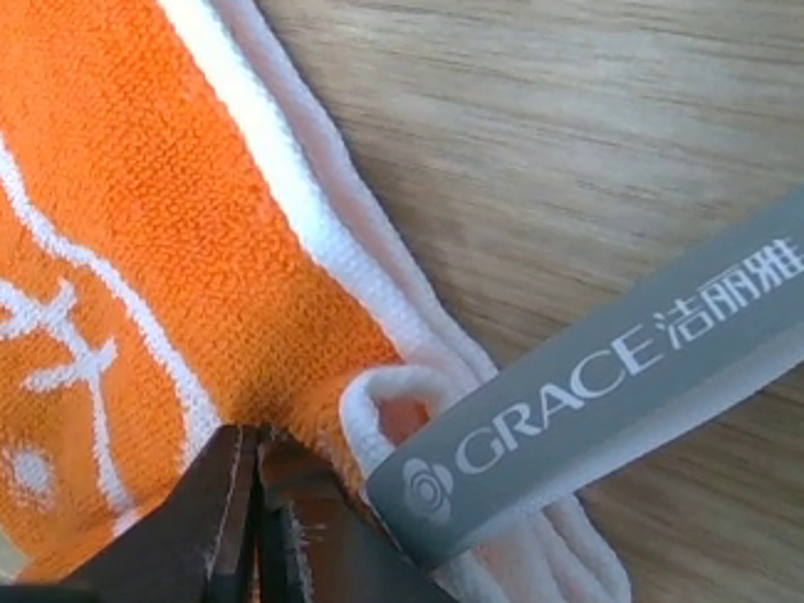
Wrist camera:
Identify whether the grey tag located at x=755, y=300 is left or right of the gripper in the image.
right
Is the towel located at x=80, y=191 to the gripper's left or to its right?
left
If the hand keeps moving straight where it points, how far until the fingertips are level with the towel located at x=80, y=191 (centimetres)? Number only.
3.5
